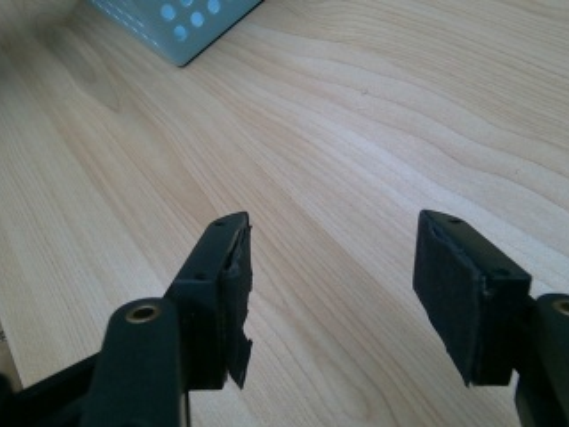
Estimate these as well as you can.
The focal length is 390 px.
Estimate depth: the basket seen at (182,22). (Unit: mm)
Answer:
About 254 mm from the camera.
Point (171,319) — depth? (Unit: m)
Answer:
The depth is 0.065 m.
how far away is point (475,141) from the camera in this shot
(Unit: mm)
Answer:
The camera is 184 mm from point (475,141).
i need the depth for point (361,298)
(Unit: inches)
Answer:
About 6.5 in.
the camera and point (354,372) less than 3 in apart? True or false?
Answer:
false
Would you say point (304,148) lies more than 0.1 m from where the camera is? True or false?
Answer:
true
